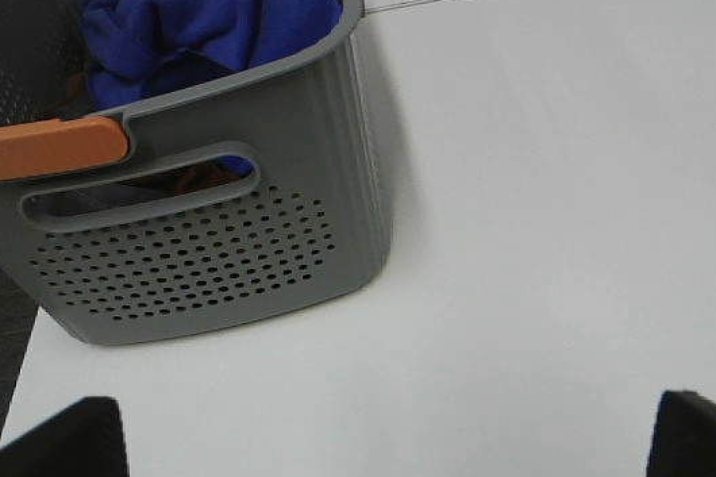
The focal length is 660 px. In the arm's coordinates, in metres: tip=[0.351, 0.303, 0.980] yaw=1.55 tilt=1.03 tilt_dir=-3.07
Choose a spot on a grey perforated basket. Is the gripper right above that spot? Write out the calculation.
Grey perforated basket: at (215, 256)
Where the gripper would land: below the image
Offset right in the image ≈ -0.122 m
Offset up in the image ≈ 0.195 m
Image right, in the arm's axes = (cos(yaw), sin(yaw)) = (cos(1.55), sin(1.55)) = (0.021, 1.000)
Image up, in the arm's axes = (-sin(yaw), cos(yaw)) = (-1.000, 0.021)
Move = offset right × image right + offset up × image up = -0.122 × (0.021, 1.000) + 0.195 × (-1.000, 0.021) = (-0.198, -0.118) m
Target = tip + move = (0.351, 0.303) + (-0.198, -0.118) = (0.153, 0.185) m
Distance to move = √((-0.198)² + (-0.118)²) = 0.230 m
Lined up (within 0.02 m)? 0.230 ≥ 0.02, so no
